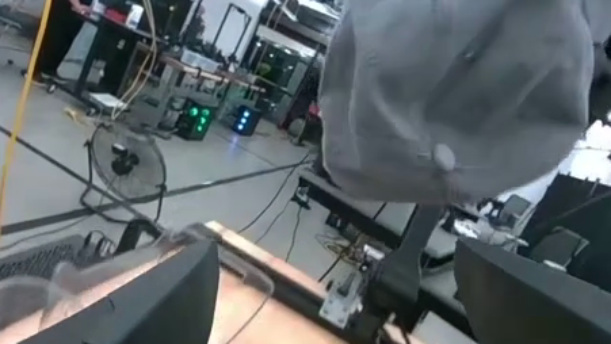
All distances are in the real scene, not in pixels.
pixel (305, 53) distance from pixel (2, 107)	3.60 m
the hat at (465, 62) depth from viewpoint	0.25 m
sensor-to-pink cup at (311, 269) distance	Not in this picture
